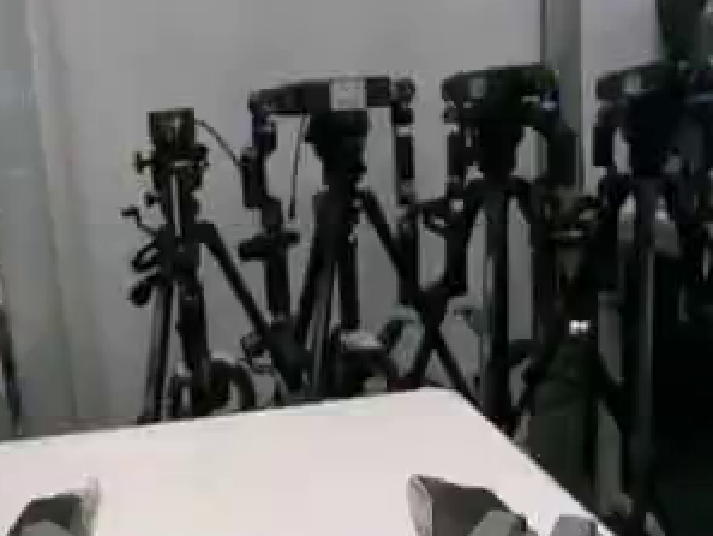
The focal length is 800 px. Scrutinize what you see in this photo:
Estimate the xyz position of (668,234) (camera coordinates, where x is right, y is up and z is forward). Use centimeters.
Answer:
(49.8, 5.0, 138.1)

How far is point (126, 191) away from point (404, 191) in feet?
1.937

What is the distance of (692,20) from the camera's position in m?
1.747

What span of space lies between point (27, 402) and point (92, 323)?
0.520 m

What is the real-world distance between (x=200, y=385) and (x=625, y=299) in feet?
2.378

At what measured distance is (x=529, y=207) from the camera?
1369 mm

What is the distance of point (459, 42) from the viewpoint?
5.871 feet

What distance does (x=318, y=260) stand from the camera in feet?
4.295

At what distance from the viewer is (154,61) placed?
162.0 cm

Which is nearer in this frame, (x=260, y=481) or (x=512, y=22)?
(x=260, y=481)

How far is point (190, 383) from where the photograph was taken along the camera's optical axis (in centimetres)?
114.8

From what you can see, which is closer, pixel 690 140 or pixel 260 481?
pixel 260 481

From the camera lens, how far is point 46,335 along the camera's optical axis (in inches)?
46.00

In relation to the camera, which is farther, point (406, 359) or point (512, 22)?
point (512, 22)

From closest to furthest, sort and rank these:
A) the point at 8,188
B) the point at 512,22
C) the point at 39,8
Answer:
the point at 8,188 < the point at 39,8 < the point at 512,22

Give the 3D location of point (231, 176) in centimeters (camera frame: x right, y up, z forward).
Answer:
(-26.7, 18.9, 167.2)

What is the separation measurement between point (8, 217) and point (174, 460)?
0.642 metres

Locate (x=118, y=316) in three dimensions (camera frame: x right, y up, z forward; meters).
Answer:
(-0.505, -0.101, 1.632)

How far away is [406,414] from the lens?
26.66 inches

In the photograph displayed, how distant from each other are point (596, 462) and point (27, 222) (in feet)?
4.221

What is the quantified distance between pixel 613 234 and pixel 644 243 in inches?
2.07

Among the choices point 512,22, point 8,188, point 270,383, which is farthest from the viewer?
point 512,22

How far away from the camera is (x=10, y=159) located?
1092mm
